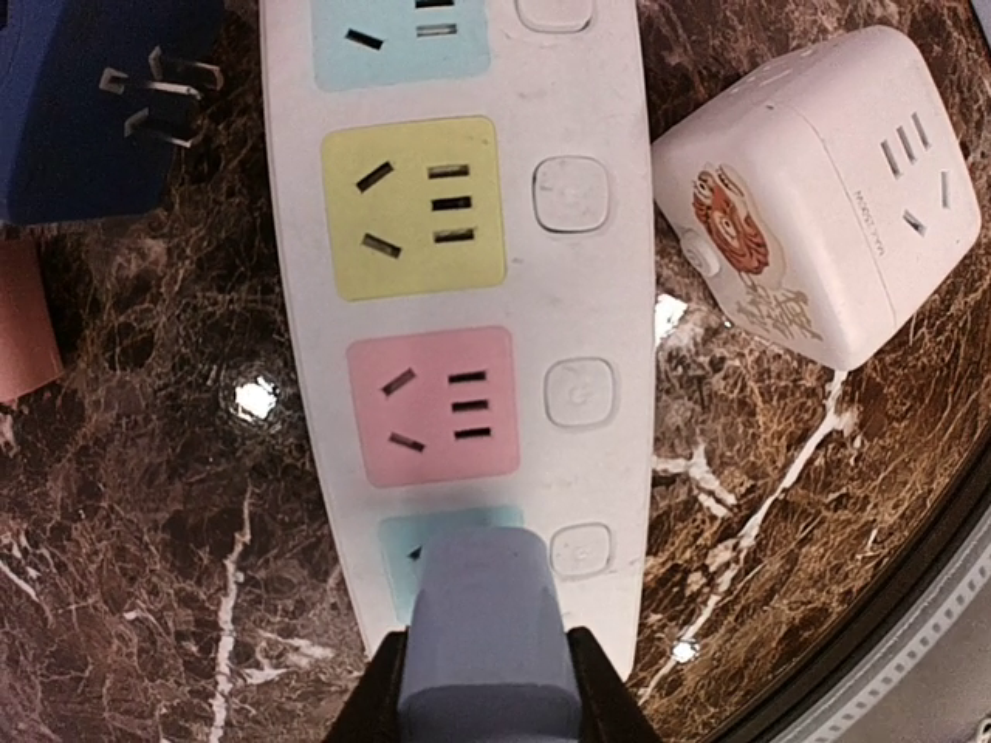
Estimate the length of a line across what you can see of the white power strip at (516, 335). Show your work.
Physical span: about 7.5 cm
Endpoints: (294, 341), (650, 332)
Apparent span = sqrt((650 - 294)^2 + (341 - 332)^2) = 356 px
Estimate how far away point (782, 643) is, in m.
0.19
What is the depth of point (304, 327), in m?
0.10
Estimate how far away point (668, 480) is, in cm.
15.7
